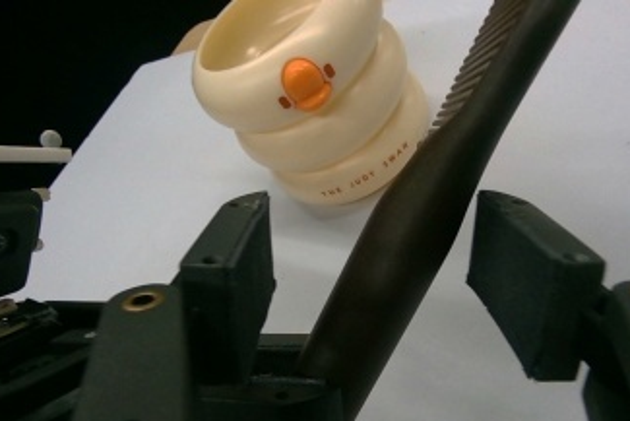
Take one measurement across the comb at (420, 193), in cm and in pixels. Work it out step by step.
Real size ~ 1.8 cm
Edge pixels: (395, 180), (464, 215)
Size in the image = sqrt((464 - 395)**2 + (215 - 180)**2) = 77 px
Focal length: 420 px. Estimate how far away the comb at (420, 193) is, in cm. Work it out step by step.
Distance = focal length * real size / size in the image = 420 * 1.8 / 77 = 9.8 cm
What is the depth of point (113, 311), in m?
0.068
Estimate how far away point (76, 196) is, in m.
0.439
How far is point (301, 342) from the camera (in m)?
0.101
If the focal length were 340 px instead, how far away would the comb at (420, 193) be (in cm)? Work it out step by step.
Distance = focal length * real size / size in the image = 340 * 1.8 / 77 = 7.9 cm
